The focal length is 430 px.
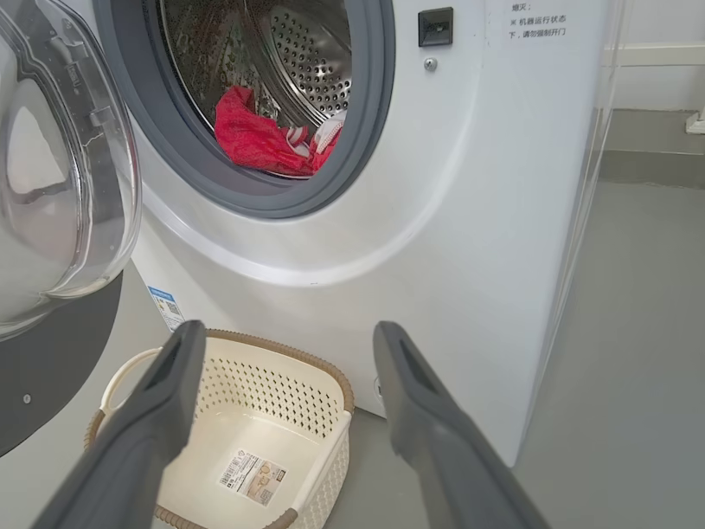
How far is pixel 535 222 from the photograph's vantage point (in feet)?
1.032

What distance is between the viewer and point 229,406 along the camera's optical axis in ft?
1.981

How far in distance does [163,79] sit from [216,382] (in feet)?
1.349

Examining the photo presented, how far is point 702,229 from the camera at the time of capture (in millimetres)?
816

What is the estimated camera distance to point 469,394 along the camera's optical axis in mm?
450

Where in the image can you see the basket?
[320, 507]

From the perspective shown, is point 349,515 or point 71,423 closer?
point 349,515

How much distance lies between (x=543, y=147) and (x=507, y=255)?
86 millimetres

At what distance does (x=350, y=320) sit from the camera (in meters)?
0.468

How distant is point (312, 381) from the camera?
50.8 cm

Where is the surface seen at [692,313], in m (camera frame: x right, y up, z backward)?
(0.468, -0.069, -0.667)

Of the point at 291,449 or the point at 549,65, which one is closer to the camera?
the point at 549,65

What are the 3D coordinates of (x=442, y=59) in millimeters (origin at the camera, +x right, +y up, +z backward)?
(59, 136, -294)

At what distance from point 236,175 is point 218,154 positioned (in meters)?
0.042

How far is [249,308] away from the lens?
551 mm

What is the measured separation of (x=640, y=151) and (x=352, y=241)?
0.749 m

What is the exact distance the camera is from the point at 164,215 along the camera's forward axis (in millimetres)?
527

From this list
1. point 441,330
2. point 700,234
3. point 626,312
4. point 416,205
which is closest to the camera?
point 416,205
